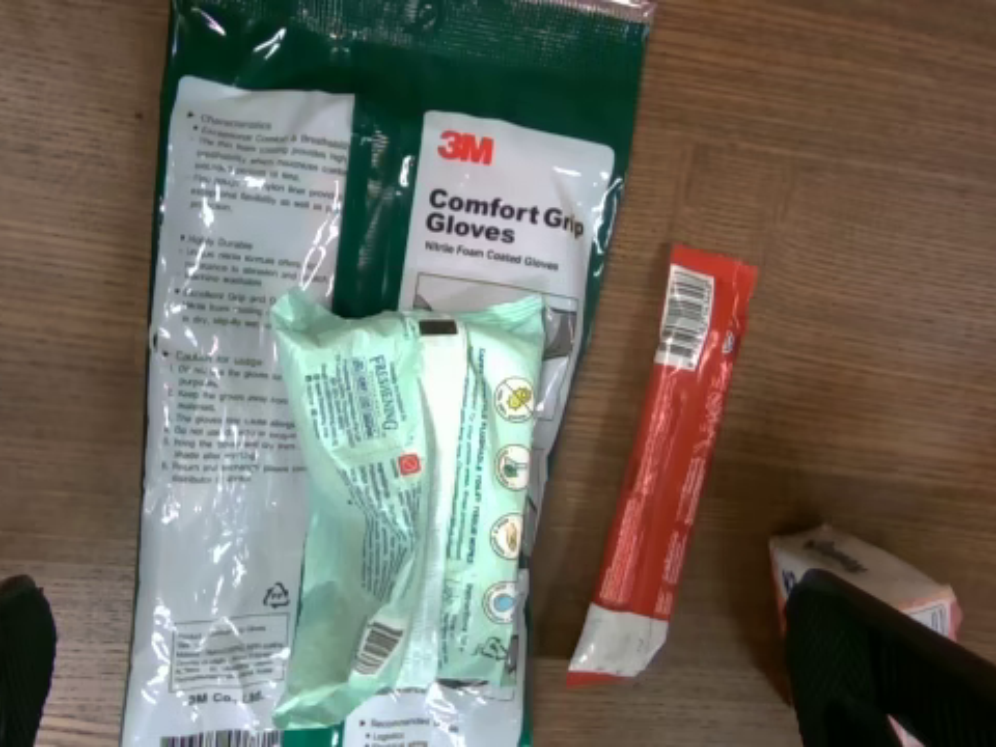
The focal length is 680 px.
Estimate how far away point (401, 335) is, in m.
0.180
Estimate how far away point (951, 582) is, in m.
0.256
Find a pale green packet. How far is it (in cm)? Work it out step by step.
Pixel: (413, 380)
Edge pixels: (407, 312), (407, 685)
Size in the image = 685 - 312 = 373 px
Actual size ≈ 10.8 cm
Distance = focal length · actual size / size in the image = 680 · 10.8 / 373 = 19.7 cm
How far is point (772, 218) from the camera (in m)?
0.228
